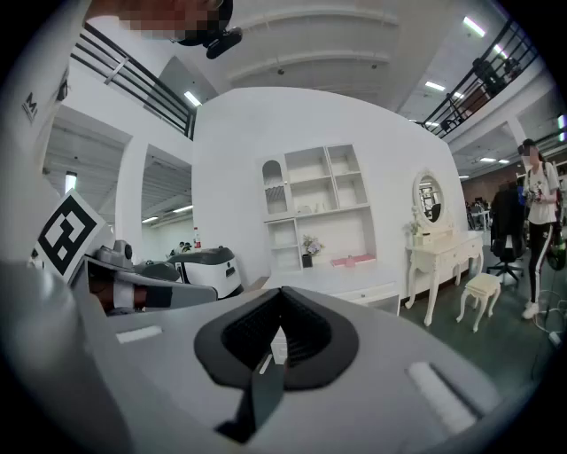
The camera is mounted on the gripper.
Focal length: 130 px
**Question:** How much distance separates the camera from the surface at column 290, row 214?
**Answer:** About 1.21 meters.

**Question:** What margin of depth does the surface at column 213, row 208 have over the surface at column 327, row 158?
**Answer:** About 0.25 meters.

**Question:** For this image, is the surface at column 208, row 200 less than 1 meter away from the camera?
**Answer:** No.

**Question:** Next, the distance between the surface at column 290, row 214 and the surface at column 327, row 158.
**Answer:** About 0.62 meters.

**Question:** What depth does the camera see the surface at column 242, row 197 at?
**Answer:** About 1.32 meters.

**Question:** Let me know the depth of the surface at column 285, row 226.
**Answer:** About 1.40 meters.

